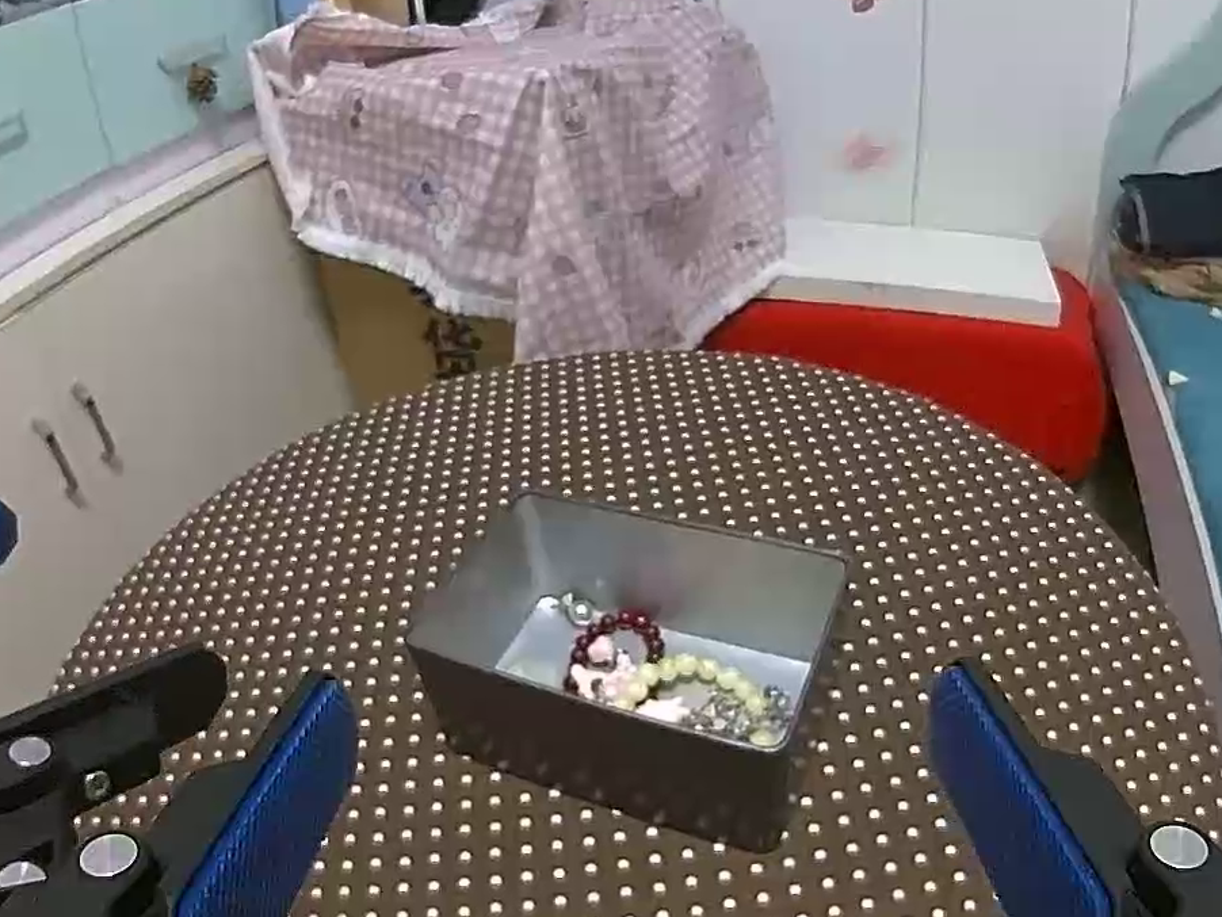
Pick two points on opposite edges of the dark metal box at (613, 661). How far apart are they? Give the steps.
True span ≈ 11.5 cm
Edge pixels: (581, 797), (648, 518)
Span in pixels = √((648 - 581)² + (797 - 518)²) = 287 px
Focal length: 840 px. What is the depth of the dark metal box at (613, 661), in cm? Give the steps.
Depth = focal length · true span / span in pixels = 840 · 11.5 / 287 = 33.7 cm
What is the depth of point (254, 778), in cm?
8.6
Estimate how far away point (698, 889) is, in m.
0.27
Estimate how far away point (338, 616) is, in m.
0.40
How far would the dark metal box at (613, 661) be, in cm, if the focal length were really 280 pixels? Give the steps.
Depth = focal length · true span / span in pixels = 280 · 11.5 / 287 = 11.2 cm
